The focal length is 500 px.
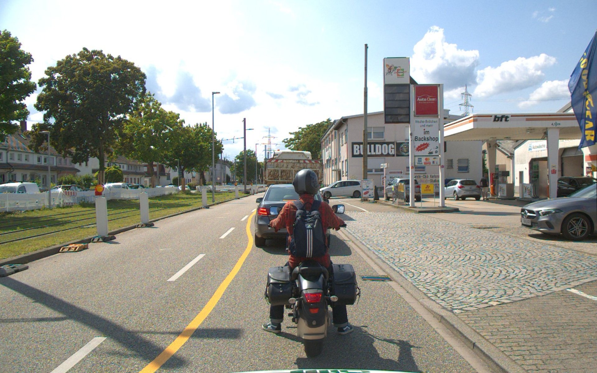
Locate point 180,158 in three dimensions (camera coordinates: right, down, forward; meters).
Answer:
(-18.22, -3.49, 74.28)

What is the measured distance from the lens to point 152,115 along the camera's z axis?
5764cm

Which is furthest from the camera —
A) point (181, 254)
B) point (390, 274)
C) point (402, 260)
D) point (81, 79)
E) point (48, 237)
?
point (81, 79)

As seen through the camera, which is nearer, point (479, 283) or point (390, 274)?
point (479, 283)

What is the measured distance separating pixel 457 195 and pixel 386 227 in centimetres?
2123

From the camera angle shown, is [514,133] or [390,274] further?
[514,133]

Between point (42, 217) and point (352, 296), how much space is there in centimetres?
2482

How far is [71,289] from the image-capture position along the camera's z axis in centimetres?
748

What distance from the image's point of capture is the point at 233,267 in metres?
9.15

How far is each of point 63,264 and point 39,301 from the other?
361cm

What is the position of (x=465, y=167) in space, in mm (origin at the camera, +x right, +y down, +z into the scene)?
(19400, -1823, 60018)

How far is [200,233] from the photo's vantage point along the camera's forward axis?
1532 cm

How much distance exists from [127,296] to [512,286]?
17.7ft

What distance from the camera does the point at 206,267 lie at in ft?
30.3

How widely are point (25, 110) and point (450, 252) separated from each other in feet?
76.0

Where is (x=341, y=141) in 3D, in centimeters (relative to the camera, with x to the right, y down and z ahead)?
(428, -450, 5604)

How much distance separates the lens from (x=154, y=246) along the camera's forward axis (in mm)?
12686

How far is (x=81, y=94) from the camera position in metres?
41.0

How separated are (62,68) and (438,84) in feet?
95.2

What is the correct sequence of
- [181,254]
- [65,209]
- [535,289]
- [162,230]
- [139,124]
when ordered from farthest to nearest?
[139,124] > [65,209] > [162,230] > [181,254] > [535,289]

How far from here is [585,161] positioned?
126 feet

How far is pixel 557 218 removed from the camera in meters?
12.1

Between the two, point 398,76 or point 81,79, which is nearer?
point 398,76
